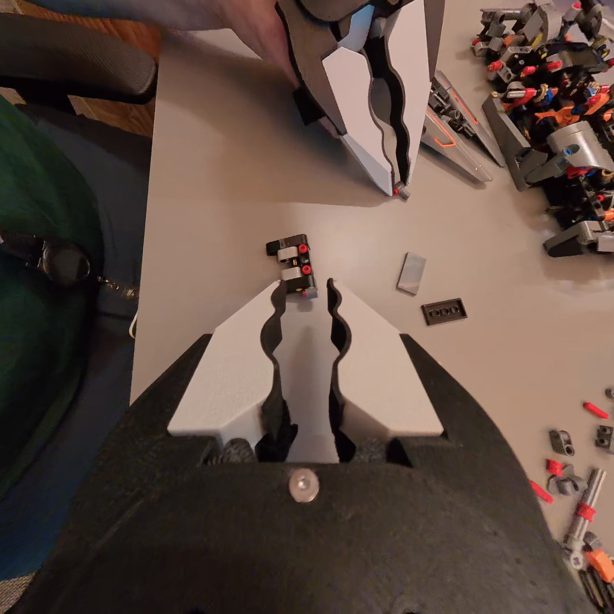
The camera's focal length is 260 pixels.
Prompt: Measure the black-and-grey subassembly at (294,265) to point (237,385), straight line. (Unit: inches) A rough figure will do. Return JSON.
Response: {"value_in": 5}

Prompt: Give me the direct distance from point (419,104) to point (124,306). (Unit: inches) A rough figure will do. Return JSON.
Response: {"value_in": 11}

Prompt: So how far away from us is the black-and-grey subassembly at (294,265) in this picture in inches? A rough figure will do. Return JSON.
Response: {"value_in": 7}

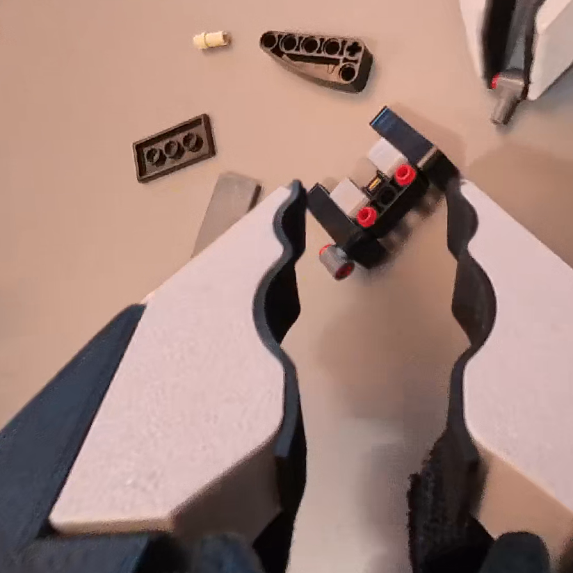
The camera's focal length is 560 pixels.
Prompt: Measure the small black sub-assembly at (377,199) to point (122,126), straight line. (Unit: inches) A rough figure will do. Return JSON.
Response: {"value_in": 5}

Prompt: Give me the direct distance from point (119,268) to point (395,533). (Unit: inches) A rough figure will do. Return JSON.
Response: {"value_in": 5}

Prompt: So how far away from us is the small black sub-assembly at (377,199) in this picture in inches? A rough figure will do. Return JSON.
Response: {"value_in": 6}

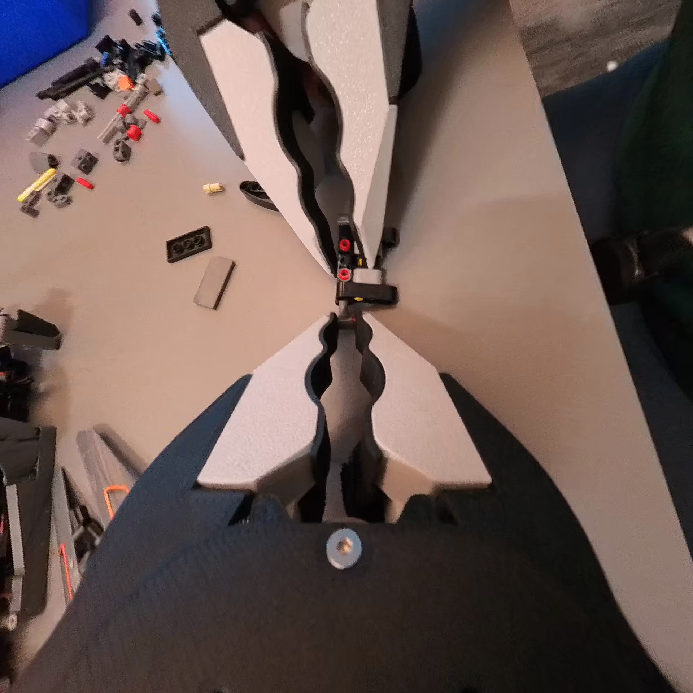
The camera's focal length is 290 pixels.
Prompt: Measure the small cream pin at (213,187) to point (201,449), straight line. (Unit: inches) A rough figure will do. Return JSON.
Response: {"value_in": 7}

Prompt: Give me the direct distance from point (395,457) to point (643,596). (Unit: inches) A rough figure will do. Return JSON.
Response: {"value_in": 5}

Prompt: So how far away from us is the small cream pin at (213,187) in this picture in inches? A rough figure will do. Return JSON.
Response: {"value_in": 8}

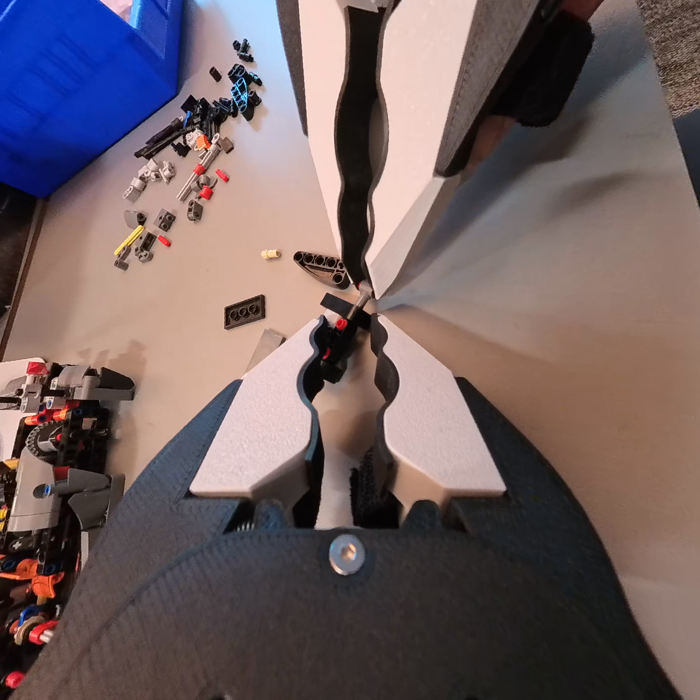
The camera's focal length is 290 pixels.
Prompt: Measure point (150,221) to the blue plastic bin at (76,87), straight line. (Unit: inches) A rough figure will do. Return JSON.
Response: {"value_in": 6}

Prompt: Give me the direct distance from point (253,452) to point (186,355). (Unit: inches) A rough figure will do. Return JSON.
Response: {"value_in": 7}

Prompt: So how far away from us is the blue plastic bin at (76,87) in this picture in inches? A rough figure will do. Return JSON.
Response: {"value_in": 11}

